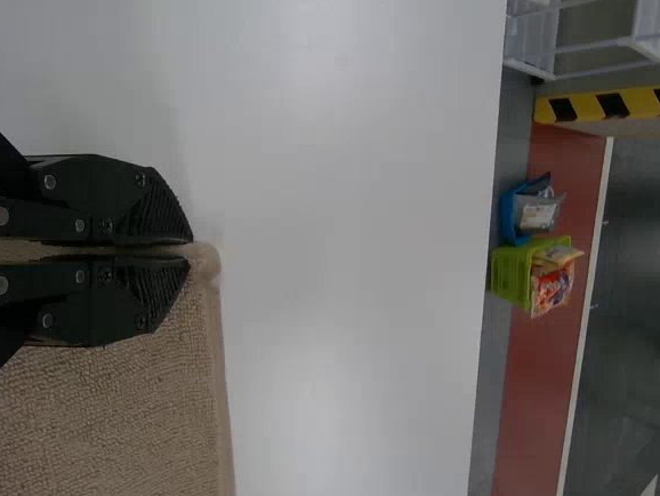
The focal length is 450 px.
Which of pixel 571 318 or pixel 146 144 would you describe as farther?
pixel 571 318

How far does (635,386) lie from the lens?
3.57m

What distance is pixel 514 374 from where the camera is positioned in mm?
2177

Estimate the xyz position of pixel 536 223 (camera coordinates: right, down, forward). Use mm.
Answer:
(857, -102, 1849)

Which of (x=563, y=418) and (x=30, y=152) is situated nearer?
(x=30, y=152)

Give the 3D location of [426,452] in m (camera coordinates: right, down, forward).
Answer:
(0.077, 0.163, 0.355)

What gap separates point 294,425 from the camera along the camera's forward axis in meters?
0.27

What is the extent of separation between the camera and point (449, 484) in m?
0.38

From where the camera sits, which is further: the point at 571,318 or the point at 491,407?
the point at 571,318

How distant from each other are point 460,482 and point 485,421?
1872 mm

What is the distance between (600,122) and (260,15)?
2.12 metres

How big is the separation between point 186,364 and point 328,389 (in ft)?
0.32

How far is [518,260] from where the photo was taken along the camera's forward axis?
1.75 meters

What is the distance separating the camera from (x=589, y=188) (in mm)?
2416

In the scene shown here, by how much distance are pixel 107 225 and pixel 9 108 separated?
0.06 meters

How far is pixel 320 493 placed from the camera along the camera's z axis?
289 mm

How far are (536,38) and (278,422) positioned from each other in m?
1.89

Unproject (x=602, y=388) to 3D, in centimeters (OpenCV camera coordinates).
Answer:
(188.4, 96.9, 305.3)

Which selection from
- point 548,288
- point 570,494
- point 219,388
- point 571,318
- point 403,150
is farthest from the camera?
point 570,494

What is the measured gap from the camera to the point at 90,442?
196mm

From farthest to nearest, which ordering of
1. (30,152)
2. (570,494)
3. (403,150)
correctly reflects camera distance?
(570,494), (403,150), (30,152)

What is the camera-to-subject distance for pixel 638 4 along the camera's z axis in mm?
1301

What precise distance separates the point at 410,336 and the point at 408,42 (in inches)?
7.73
